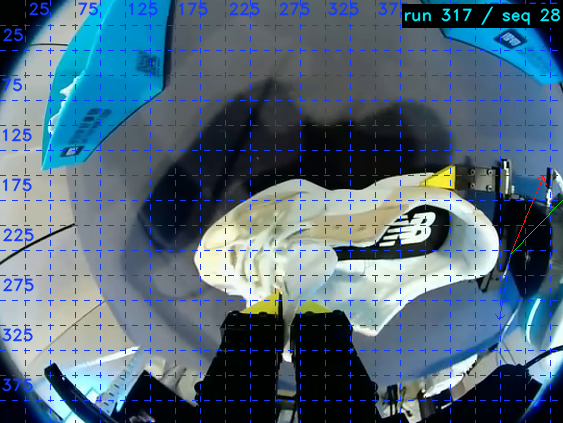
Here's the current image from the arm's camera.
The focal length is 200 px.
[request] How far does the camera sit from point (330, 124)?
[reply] 18.8 cm
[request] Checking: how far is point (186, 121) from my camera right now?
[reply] 22.1 cm
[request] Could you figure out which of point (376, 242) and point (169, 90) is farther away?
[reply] point (169, 90)
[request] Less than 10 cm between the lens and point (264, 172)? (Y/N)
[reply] N
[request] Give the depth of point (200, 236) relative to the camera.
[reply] 25.7 cm
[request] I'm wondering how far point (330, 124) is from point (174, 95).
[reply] 21.6 cm
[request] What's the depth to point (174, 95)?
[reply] 21.5 cm
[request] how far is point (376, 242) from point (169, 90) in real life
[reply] 32.8 cm
